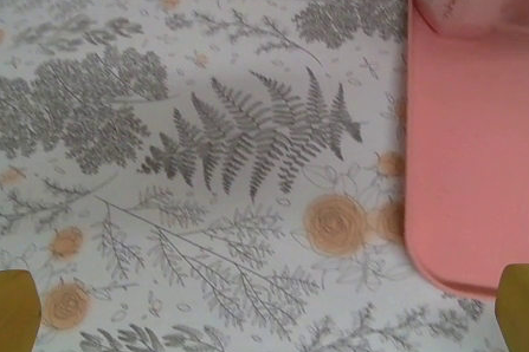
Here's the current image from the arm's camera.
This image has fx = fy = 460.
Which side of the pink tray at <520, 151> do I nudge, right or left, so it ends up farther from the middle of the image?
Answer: left
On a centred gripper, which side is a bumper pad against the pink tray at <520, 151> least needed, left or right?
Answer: left
